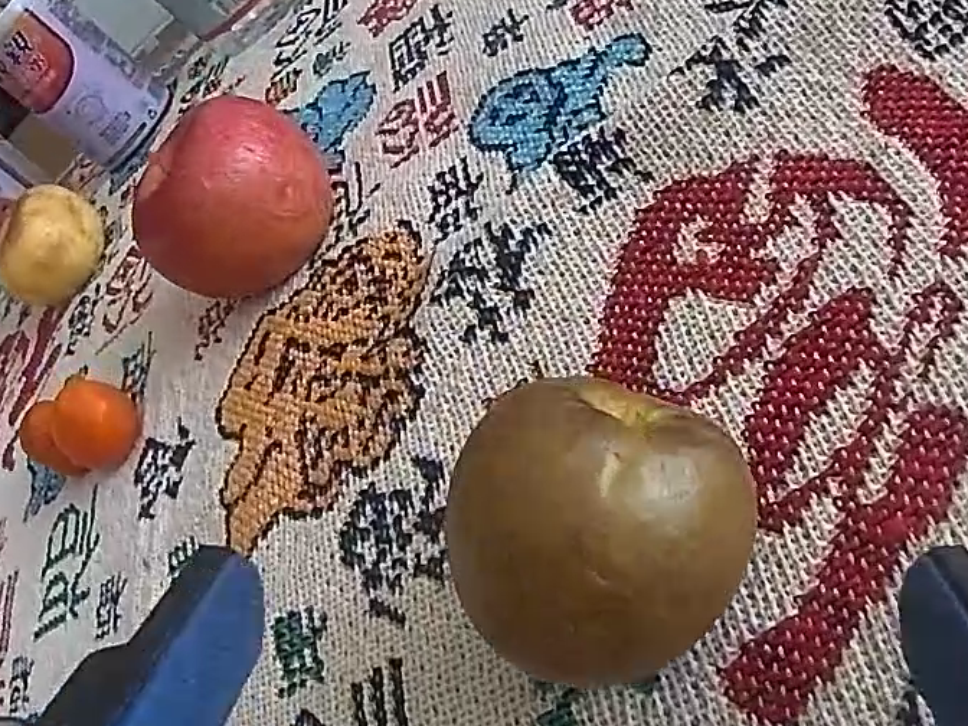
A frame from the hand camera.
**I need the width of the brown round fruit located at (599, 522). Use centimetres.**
roughly 4.4 cm

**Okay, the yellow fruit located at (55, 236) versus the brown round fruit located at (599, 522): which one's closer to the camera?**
the brown round fruit

